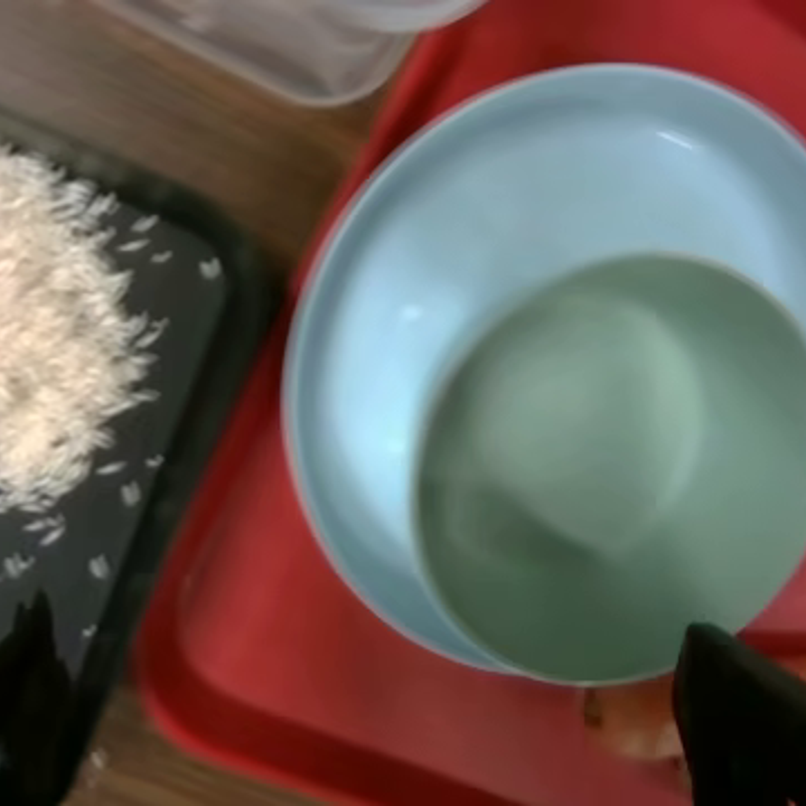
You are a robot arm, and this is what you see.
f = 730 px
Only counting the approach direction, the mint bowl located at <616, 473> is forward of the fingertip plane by 13 cm.
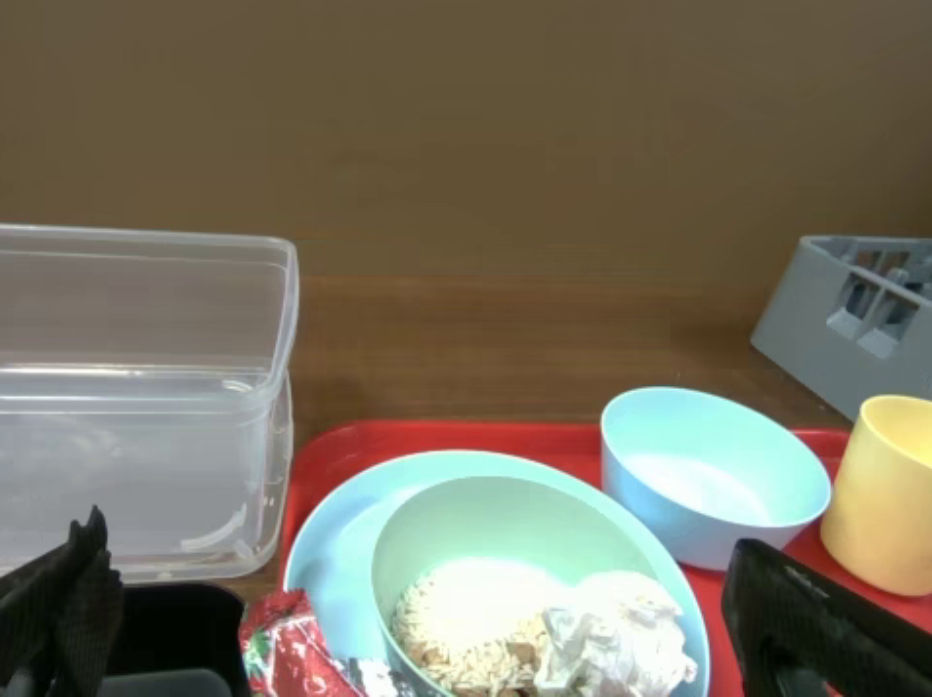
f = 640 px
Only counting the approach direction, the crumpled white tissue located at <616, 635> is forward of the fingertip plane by 7 cm.
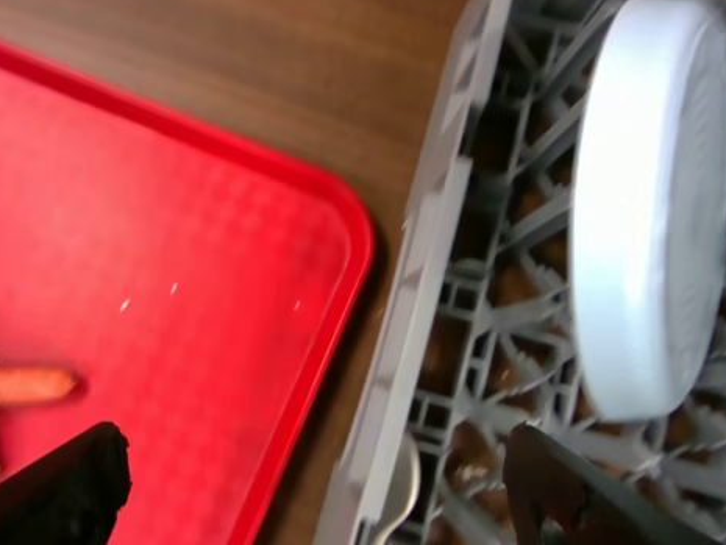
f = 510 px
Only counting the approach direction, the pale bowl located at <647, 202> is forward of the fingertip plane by 8 cm.
